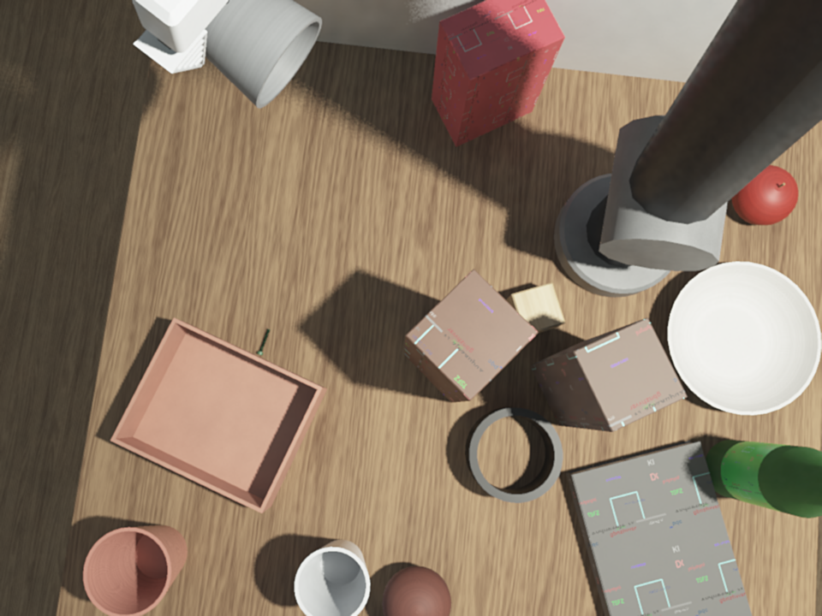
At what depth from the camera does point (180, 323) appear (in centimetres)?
71.9

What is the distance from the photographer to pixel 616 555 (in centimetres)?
71.6

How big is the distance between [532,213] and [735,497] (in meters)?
0.353

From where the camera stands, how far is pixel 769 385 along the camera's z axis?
75.3 centimetres

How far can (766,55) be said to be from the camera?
34.0cm

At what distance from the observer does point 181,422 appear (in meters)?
0.751

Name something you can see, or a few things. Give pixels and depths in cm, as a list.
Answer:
- bowl (744, 338): 77.0 cm
- tray (219, 415): 75.3 cm

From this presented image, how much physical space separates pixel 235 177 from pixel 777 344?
0.607 meters

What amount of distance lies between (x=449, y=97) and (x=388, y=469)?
385 millimetres

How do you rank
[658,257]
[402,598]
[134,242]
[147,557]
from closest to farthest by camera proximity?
[658,257], [402,598], [147,557], [134,242]

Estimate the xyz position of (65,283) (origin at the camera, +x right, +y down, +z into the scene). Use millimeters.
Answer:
(-744, -53, 1562)

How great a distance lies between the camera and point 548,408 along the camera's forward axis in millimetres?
762

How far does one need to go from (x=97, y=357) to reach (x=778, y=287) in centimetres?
131.8

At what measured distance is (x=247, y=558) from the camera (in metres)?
0.737

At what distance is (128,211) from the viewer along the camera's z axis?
2.573ft

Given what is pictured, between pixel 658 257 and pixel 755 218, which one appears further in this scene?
pixel 755 218

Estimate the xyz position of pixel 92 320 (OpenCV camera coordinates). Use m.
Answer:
(-0.683, 0.027, 1.552)

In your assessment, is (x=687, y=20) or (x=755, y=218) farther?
(x=755, y=218)
